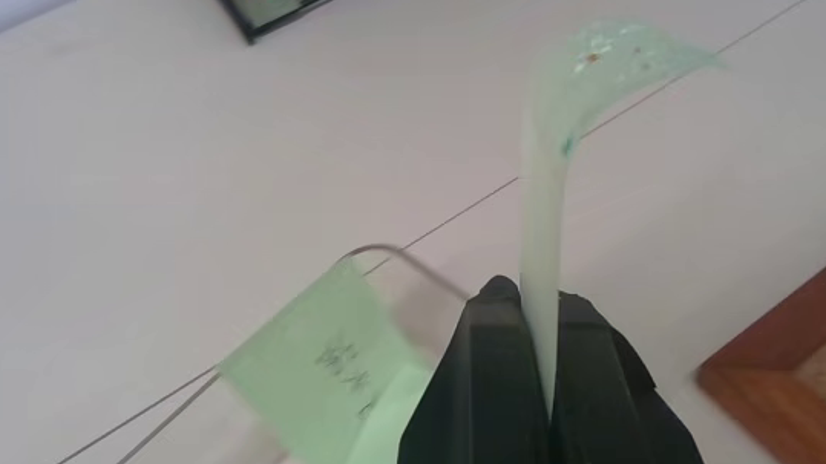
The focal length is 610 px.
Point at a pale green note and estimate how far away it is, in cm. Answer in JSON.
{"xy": [313, 371], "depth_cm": 18.6}
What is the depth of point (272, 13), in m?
0.37
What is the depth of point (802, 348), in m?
0.19
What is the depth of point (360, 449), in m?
0.20
